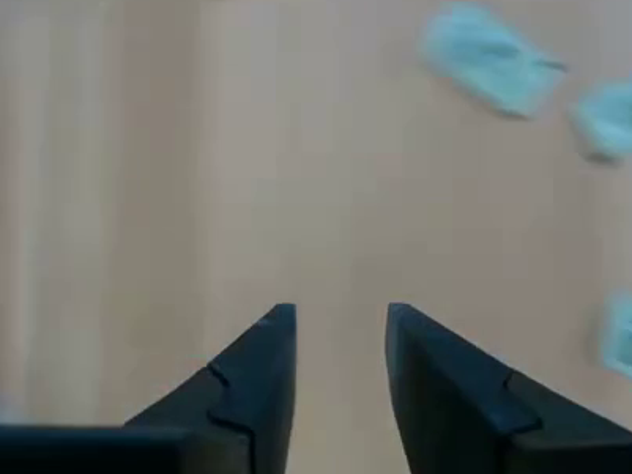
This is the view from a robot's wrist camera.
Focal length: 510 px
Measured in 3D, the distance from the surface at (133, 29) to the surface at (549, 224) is 225 millimetres.
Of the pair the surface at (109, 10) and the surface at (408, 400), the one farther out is the surface at (109, 10).
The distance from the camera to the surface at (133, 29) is 248 millimetres.
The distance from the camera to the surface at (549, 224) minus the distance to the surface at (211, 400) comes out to 188 millimetres.
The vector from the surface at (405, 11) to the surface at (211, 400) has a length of 240 millimetres.
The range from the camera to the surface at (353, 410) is 241 millimetres.
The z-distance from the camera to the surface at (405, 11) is 256 millimetres.
